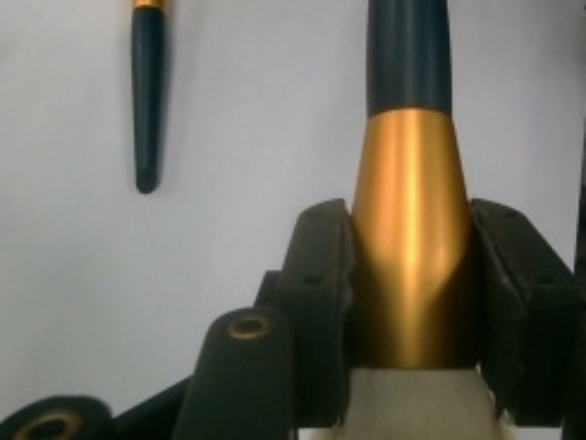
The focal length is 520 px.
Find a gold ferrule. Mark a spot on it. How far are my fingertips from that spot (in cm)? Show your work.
Where the fingertips would meet: at (403, 245), depth ~ 11.4 cm
Gold ferrule: at (412, 331), depth ~ 8.2 cm
Forward = object depth - fingertip depth = 8.2 - 11.4 = -3.2 cm
Right of the fingertips ~ -0.1 cm
Down from the fingertips ~ 1.2 cm
Straight-line distance = sqrt(forward**2 + right**2 + down**2) = sqrt((-3.2)**2 + (-0.1)**2 + 1.2**2) = 3.4 cm
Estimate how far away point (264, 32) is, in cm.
29.1
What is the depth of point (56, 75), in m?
0.248
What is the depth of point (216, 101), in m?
0.262
